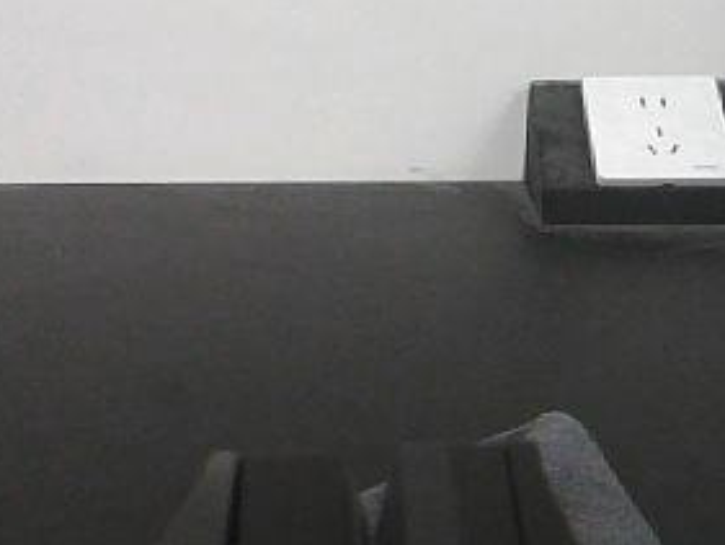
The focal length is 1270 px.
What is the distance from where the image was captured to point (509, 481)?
0.110 metres

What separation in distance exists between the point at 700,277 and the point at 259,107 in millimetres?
304

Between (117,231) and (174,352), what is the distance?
6.76 inches

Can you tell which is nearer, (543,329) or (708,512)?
(708,512)

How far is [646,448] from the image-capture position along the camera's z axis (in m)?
0.516

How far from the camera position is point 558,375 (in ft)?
1.882

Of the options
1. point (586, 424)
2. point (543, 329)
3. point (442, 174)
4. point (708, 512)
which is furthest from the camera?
point (442, 174)

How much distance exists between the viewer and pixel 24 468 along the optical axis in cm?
50.2

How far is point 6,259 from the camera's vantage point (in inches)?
27.75

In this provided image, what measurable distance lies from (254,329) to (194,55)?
0.261 meters

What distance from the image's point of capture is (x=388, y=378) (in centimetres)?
56.7

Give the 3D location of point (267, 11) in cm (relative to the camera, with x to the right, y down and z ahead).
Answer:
(-6.0, -16.5, 79.7)

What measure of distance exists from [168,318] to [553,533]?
0.537 meters

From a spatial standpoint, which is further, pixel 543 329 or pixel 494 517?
pixel 543 329

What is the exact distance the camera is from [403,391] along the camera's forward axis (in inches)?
21.94

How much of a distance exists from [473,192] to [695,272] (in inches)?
6.61

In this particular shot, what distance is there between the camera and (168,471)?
0.497 metres

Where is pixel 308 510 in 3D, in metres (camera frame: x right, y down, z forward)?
(-0.005, 0.020, 0.107)

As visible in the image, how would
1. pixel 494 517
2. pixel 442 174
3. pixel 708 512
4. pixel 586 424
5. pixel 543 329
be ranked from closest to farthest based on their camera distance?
1. pixel 494 517
2. pixel 708 512
3. pixel 586 424
4. pixel 543 329
5. pixel 442 174

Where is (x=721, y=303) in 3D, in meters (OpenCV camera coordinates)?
(0.184, 0.016, 0.655)

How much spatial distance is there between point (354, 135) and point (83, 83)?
0.177 meters

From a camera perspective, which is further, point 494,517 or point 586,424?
point 586,424

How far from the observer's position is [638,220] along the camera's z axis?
0.755 m
